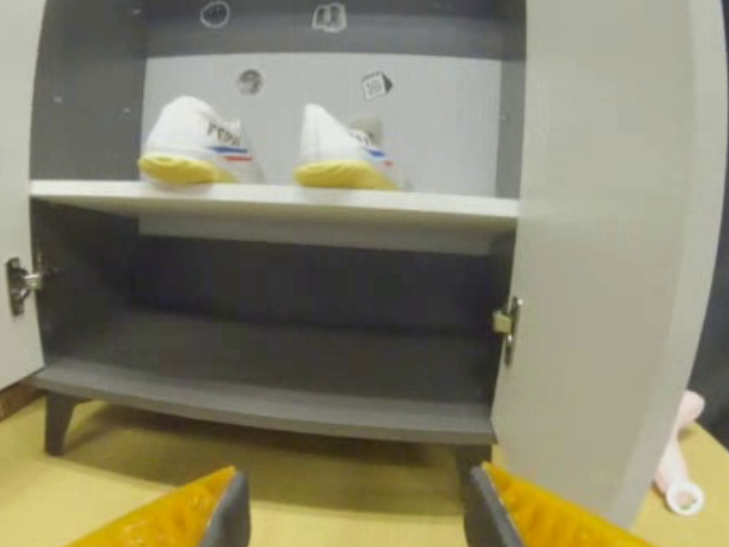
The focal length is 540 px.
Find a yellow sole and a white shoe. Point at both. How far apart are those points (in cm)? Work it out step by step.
Yellow sole: at (328, 173), depth ≈ 41.6 cm
White shoe: at (193, 151), depth ≈ 41.8 cm
Offset in the image plane ≈ 11.3 cm
Depth offset = 41.8 − 41.6 = 0.2 cm
Straight-line distance = √(offset in the image plane² + depth offset²) = √(11.3² + 0.2²) = 11.3 cm
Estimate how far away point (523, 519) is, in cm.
11.6
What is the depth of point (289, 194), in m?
0.430
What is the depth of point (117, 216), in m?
0.659
